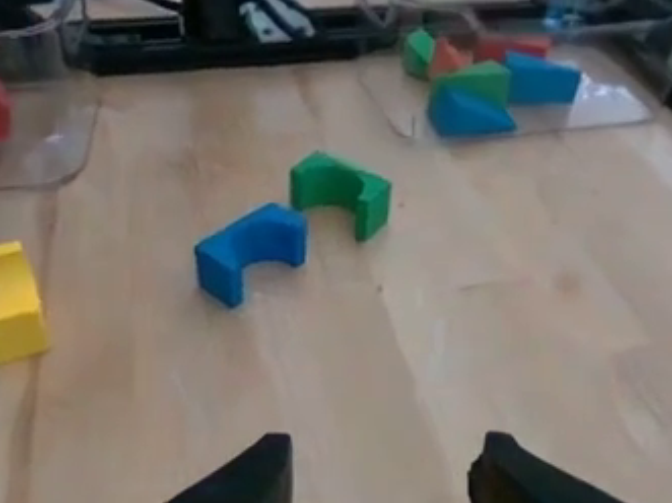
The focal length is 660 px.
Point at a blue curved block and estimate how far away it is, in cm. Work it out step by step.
Location: (465, 116)
Edges: (429, 112), (506, 112)
Span in the image = 506 - 429 = 77 px
True span ≈ 6.0 cm
Distance from the camera = focal length · true span / span in the image = 660 · 6.0 / 77 = 51.4 cm
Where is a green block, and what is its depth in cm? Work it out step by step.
Location: (329, 181)
Edges: (290, 170), (387, 218)
Span in the image = √((387 - 290)² + (218 - 170)²) = 108 px
True span ≈ 6.8 cm
Distance from the camera = focal length · true span / span in the image = 660 · 6.8 / 108 = 41.6 cm
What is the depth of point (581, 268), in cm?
40.3
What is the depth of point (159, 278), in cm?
38.6
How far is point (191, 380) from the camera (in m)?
0.335
